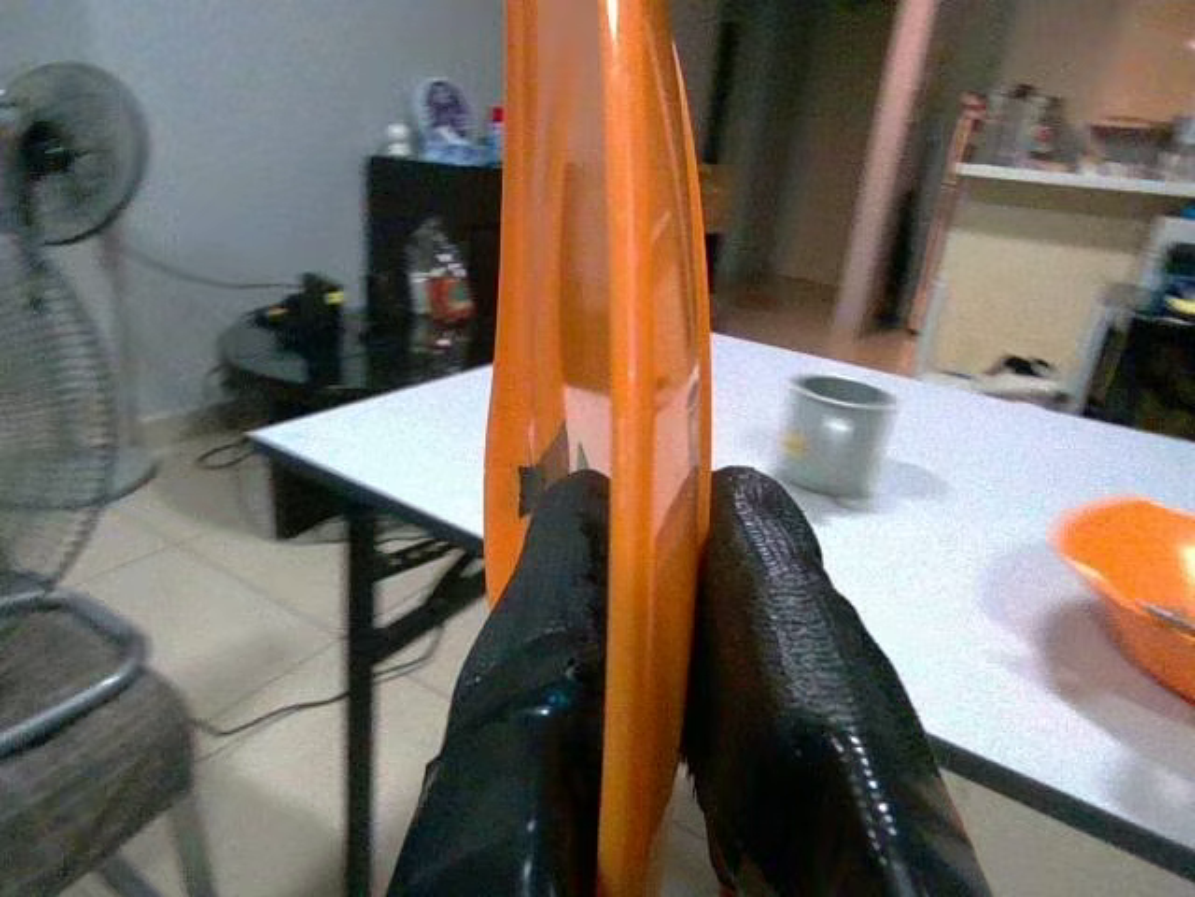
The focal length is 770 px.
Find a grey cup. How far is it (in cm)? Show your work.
Location: (835, 432)
Endpoints: (784, 424), (884, 448)
Apparent span = sqrt((884 - 784)^2 + (448 - 424)^2) = 103 px
Real span: about 7.9 cm
Depth = focal length * real span / apparent span = 770 * 7.9 / 103 = 59.1 cm
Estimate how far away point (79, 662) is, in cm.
72.0
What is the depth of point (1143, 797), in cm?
33.2
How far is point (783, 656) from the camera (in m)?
0.062
